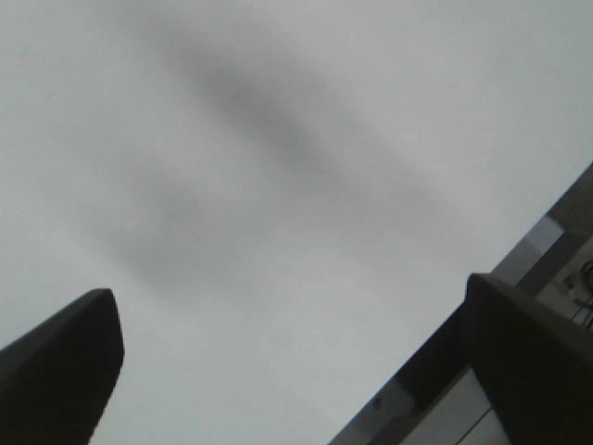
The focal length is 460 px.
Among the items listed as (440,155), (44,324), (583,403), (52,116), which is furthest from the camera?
(440,155)

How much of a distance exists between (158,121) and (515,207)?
0.619 feet

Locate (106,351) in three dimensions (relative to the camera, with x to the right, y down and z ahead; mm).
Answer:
(-45, 36, 111)

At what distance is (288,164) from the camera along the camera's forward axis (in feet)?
0.764

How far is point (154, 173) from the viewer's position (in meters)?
0.226

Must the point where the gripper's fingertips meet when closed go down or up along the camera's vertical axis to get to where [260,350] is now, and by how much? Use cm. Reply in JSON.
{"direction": "down", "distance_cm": 4.3}

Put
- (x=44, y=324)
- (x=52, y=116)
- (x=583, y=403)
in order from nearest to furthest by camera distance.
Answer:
(x=583, y=403) → (x=44, y=324) → (x=52, y=116)

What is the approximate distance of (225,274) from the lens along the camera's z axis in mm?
230

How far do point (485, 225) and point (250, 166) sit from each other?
0.126 metres

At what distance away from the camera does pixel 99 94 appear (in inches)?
8.79

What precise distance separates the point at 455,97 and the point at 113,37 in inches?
6.87

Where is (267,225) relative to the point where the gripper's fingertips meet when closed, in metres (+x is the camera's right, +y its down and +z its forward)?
(-0.014, -0.020, 0.112)

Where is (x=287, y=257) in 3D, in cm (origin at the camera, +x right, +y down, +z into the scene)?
(-0.4, 2.8, 23.3)

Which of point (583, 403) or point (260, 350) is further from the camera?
point (260, 350)

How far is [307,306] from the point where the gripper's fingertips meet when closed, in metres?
0.116

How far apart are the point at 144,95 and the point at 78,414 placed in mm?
162

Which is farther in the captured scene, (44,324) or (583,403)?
(44,324)

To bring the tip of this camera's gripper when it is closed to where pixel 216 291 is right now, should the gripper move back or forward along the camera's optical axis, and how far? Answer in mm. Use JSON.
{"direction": "forward", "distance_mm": 109}

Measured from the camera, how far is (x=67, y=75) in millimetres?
221

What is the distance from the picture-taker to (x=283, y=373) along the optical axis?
0.233 m

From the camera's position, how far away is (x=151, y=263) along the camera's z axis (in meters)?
0.225

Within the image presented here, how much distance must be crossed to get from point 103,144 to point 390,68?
5.85 inches

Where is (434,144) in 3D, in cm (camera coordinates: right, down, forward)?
(7.3, -3.0, 24.0)

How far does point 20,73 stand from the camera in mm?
219

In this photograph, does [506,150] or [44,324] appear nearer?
[44,324]

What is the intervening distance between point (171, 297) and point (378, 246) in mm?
107

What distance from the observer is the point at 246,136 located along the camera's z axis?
231 millimetres
